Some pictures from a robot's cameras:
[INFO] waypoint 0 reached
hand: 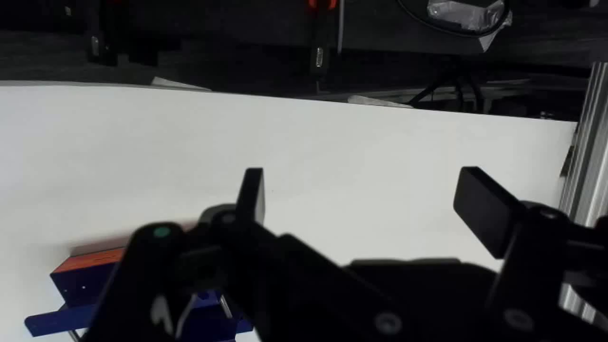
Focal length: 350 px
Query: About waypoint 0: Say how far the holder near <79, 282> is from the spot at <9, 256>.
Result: 10.7 centimeters
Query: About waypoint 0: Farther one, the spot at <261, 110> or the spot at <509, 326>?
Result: The farther one is the spot at <261, 110>.
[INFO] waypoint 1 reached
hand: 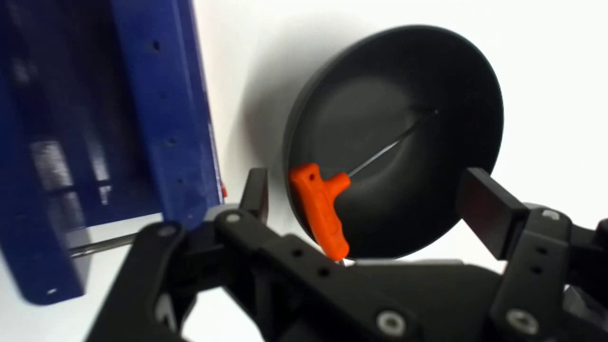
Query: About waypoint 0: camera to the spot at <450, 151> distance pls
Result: Roughly 34.9 centimeters.
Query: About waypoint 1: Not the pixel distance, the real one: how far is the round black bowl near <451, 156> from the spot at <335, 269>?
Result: Just about 22.5 centimeters.
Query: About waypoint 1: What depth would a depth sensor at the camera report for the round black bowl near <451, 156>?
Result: The camera is 27.6 centimeters from the round black bowl near <451, 156>.
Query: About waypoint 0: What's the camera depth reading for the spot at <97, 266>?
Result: The camera is 35.7 centimeters from the spot at <97, 266>.
